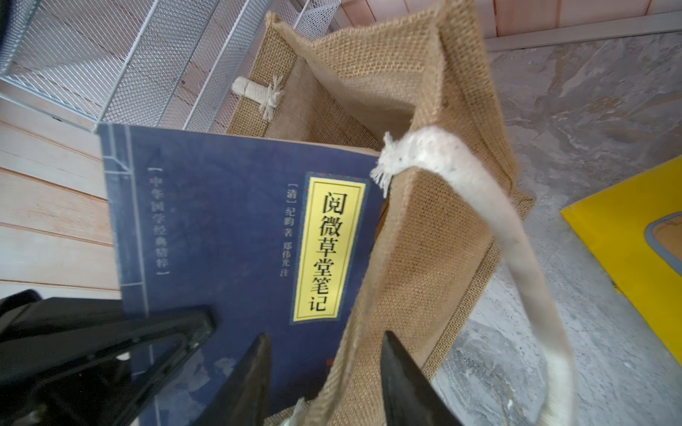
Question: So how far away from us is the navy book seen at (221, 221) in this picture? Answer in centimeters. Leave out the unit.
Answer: 11

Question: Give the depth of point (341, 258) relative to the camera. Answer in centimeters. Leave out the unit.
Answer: 14

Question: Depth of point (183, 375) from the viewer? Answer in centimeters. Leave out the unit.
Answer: 12

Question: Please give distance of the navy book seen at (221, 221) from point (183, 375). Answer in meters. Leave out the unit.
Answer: 0.07

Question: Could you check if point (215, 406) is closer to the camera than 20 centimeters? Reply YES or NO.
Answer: YES

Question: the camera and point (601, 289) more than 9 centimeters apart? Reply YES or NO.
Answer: YES

